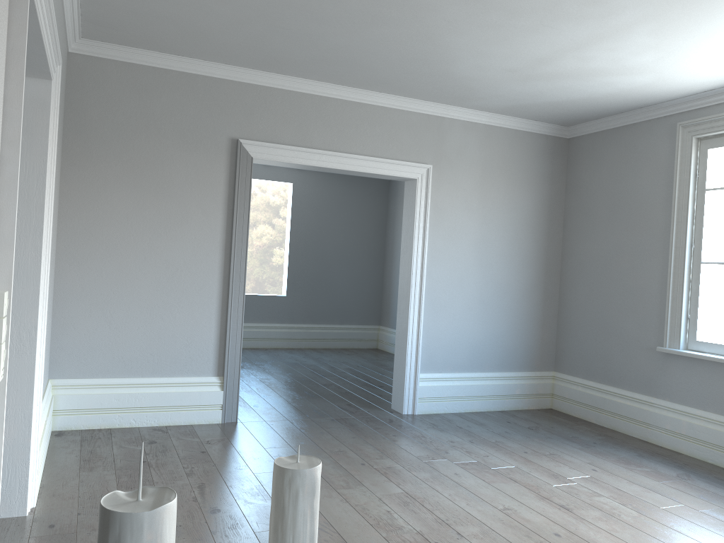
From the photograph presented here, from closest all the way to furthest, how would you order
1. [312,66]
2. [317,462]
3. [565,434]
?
[317,462] < [312,66] < [565,434]

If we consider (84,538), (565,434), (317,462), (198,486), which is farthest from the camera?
(565,434)

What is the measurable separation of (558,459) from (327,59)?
10.7ft

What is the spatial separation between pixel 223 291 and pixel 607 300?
11.0ft

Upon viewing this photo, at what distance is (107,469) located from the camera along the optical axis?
3.67 meters

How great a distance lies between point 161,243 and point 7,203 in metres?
3.14

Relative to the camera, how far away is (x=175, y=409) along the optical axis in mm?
4706

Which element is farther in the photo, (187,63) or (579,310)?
(579,310)

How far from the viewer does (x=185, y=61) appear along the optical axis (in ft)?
15.3

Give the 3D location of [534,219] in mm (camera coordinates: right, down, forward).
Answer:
(1655, -460, 6026)

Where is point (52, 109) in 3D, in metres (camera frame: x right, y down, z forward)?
(-1.49, -0.76, 3.01)

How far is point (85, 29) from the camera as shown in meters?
4.17

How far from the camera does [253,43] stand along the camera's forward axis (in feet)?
13.9

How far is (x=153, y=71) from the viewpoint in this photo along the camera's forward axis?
4612 millimetres

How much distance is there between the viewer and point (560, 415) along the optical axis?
583 centimetres

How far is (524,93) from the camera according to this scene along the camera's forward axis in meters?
5.04

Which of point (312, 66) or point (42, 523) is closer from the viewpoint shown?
point (42, 523)

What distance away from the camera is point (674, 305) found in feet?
16.2

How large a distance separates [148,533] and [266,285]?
450 inches

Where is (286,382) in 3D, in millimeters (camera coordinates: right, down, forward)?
(-798, 1216, 6644)

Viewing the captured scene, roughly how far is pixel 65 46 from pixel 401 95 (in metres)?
2.57

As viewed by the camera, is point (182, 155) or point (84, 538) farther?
point (182, 155)

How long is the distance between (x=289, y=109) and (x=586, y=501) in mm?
3517
